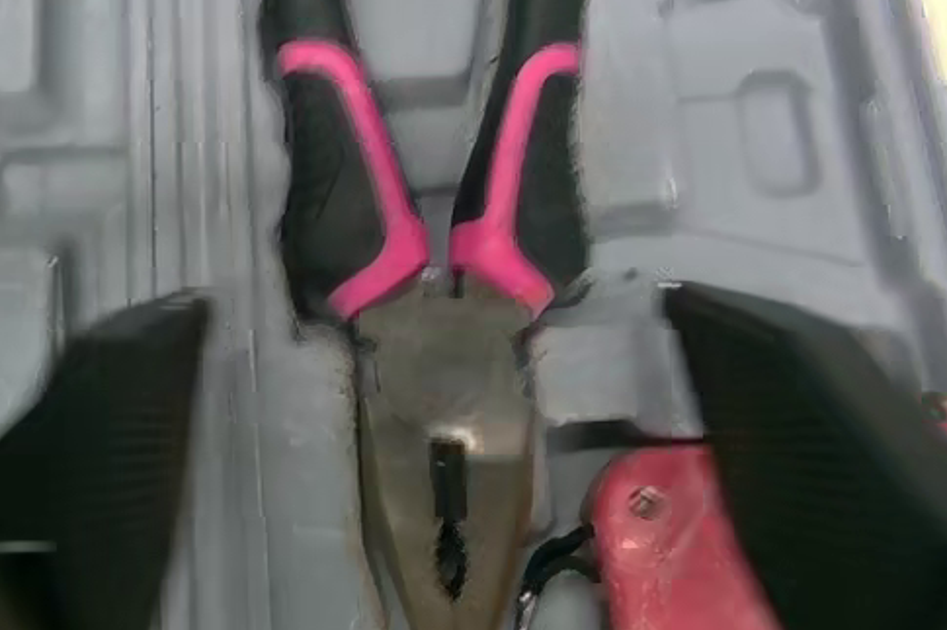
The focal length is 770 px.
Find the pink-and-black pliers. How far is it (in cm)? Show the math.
Location: (440, 363)
Edges: (284, 218), (585, 219)
Apparent size = sqrt((585 - 284)^2 + (219 - 218)^2) = 301 px
Actual size: about 4.7 cm
Depth = focal length * actual size / apparent size = 770 * 4.7 / 301 = 12.0 cm
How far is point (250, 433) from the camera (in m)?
0.117
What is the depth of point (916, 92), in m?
0.138
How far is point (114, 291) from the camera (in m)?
0.130
